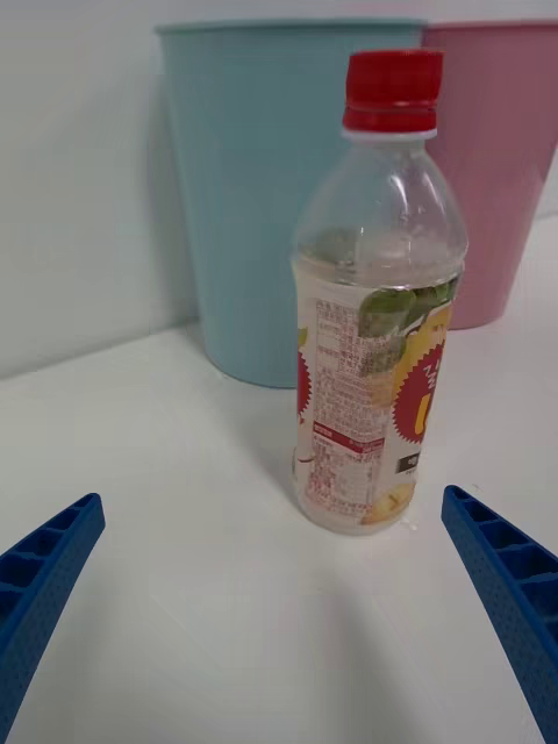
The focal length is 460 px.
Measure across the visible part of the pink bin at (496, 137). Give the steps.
Real size ≈ 22.5 cm
Edges: (490, 25), (500, 314)
Size in the image = √((500 - 490)² + (314 - 25)²) = 289 px
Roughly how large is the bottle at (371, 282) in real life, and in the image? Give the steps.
Real size ≈ 20.2 cm
Edges: (319, 523), (423, 50)
Size in the image = √((423 - 319)² + (523 - 50)²) = 484 px
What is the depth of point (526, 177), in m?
0.337
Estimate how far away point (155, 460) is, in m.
0.281
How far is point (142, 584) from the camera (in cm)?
21.0
